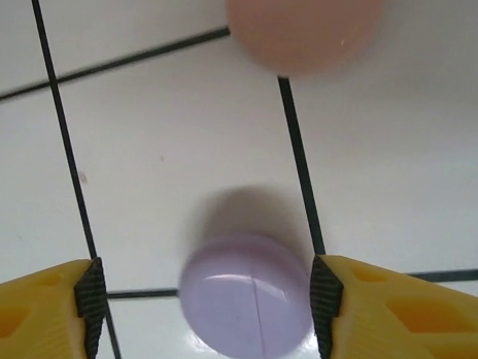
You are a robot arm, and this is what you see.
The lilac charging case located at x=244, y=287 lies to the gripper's right.
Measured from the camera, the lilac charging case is 6 inches away.
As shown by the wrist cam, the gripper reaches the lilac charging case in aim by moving down.
